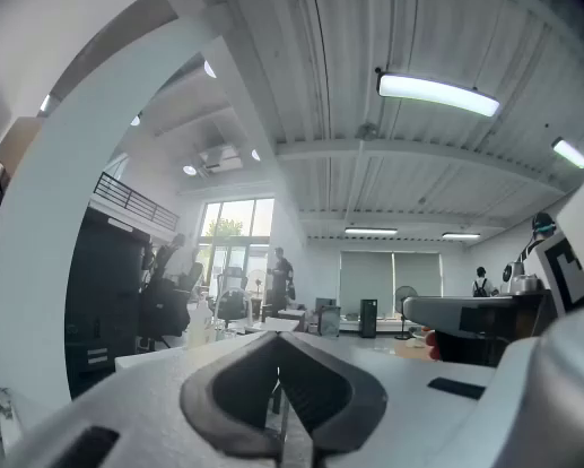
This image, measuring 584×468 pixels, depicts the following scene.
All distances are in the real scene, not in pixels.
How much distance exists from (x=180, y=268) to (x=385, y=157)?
9.056ft

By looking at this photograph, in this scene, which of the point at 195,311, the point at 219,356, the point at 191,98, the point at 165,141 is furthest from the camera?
the point at 165,141

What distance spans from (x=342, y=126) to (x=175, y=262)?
89.27 inches

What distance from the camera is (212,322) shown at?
2.282 ft

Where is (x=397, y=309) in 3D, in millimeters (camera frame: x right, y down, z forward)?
(3214, 2205, 4468)

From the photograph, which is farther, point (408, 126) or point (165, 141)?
point (165, 141)

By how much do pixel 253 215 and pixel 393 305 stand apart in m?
5.590

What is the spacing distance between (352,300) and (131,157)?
27.493 ft

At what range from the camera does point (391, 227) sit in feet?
11.851

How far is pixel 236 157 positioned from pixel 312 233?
3689 mm

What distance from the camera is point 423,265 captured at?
15.625 ft

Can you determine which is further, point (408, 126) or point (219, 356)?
point (408, 126)

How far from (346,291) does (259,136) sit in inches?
182.16

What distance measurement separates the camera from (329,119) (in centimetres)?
168.0

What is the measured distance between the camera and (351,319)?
14.685 ft

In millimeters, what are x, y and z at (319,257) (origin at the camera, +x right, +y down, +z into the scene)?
(852, 717, 5260)

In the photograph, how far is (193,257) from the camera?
1494 mm

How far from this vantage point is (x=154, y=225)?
5.310m

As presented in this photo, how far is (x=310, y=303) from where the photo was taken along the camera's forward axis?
15.797 feet

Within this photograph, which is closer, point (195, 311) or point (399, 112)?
point (195, 311)

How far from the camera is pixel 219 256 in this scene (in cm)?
588.7

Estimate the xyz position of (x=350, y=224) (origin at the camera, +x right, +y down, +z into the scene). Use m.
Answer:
(1.345, -0.228, 3.833)

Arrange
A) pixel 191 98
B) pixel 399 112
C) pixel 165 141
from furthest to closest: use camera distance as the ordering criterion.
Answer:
pixel 165 141 > pixel 191 98 > pixel 399 112
